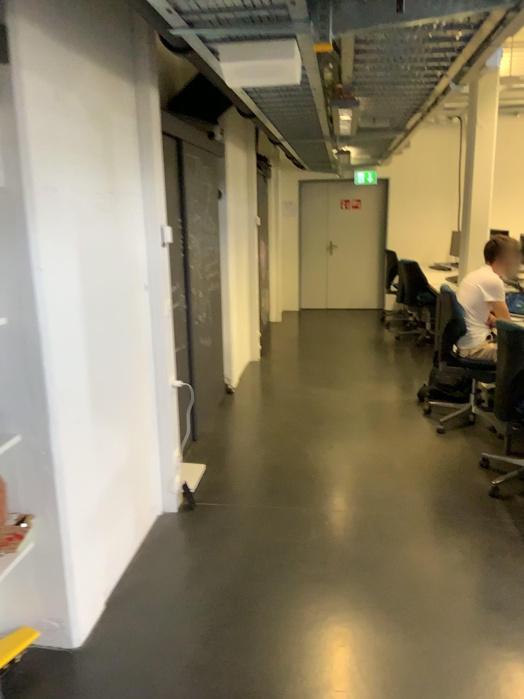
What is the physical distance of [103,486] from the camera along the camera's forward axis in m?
2.39

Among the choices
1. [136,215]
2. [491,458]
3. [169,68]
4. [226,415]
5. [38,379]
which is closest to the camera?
[38,379]

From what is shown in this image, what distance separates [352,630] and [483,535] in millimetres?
974

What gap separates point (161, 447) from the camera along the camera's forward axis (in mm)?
2953

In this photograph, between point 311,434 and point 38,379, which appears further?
point 311,434

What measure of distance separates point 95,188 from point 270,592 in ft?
5.93

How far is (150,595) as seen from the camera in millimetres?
2467

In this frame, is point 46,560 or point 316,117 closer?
point 46,560

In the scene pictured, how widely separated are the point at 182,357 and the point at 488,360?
211 centimetres

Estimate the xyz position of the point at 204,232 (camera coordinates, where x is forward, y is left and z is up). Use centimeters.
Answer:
(407, 39, 77)

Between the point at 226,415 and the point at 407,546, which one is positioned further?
the point at 226,415

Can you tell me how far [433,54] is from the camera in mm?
2230

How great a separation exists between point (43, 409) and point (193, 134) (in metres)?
2.43

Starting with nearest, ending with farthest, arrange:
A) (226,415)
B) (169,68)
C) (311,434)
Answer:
(169,68) → (311,434) → (226,415)

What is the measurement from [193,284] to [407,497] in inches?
75.2

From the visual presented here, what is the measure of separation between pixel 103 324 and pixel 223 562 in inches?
48.2

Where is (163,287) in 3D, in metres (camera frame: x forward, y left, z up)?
(2.93, 0.49, 0.28)

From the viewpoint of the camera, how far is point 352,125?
3.85 m

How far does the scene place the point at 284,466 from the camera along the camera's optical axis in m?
3.67

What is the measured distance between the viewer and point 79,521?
2152 millimetres

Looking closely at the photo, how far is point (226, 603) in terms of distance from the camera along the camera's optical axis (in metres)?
2.40

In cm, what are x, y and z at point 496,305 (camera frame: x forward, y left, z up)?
(401, -162, 25)

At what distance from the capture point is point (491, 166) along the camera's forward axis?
4.53m
